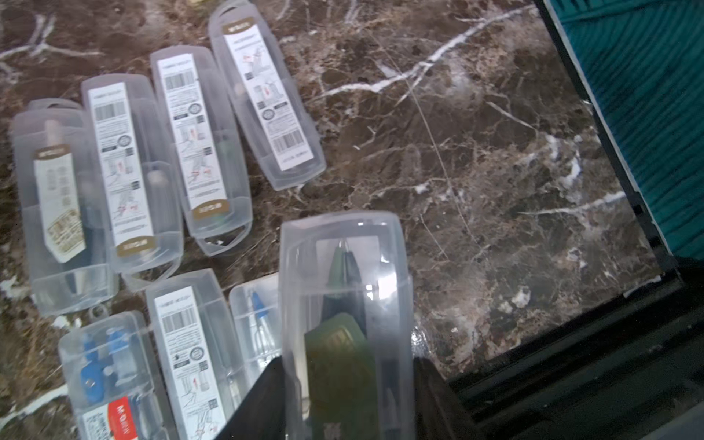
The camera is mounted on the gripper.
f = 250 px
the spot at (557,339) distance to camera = 0.192 m
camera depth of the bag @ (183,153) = 0.169 m
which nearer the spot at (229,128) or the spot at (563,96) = The spot at (229,128)
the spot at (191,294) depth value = 0.159 m
